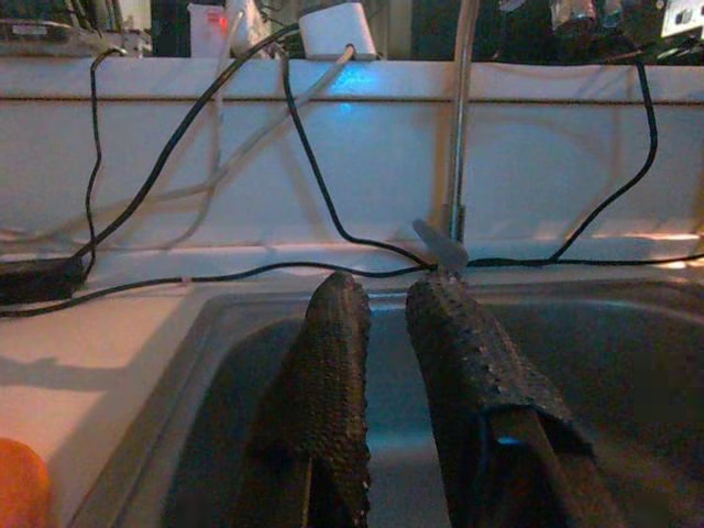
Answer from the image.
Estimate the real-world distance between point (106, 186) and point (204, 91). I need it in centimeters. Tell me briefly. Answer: Best guess: 14.0 cm.
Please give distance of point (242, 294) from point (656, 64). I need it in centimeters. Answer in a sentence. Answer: That's roughly 49.6 cm.
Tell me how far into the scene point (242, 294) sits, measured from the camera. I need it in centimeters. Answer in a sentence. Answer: It's about 45.3 cm away.
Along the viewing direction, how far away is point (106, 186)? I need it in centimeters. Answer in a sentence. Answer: It's about 44.9 cm away.
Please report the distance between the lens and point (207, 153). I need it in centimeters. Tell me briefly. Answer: About 45.2 cm from the camera.
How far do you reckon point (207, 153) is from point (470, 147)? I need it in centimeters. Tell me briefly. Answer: Roughly 27.6 cm in a straight line.
